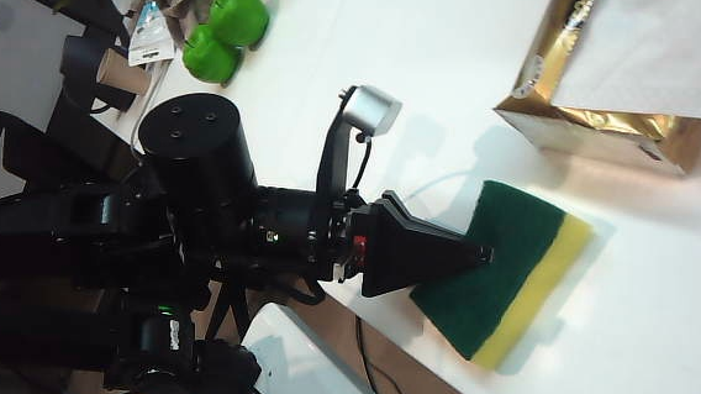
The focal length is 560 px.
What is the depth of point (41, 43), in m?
3.234
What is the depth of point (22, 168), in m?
1.544
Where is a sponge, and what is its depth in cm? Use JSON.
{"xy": [520, 277], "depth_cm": 32.9}
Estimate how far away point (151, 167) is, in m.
0.333
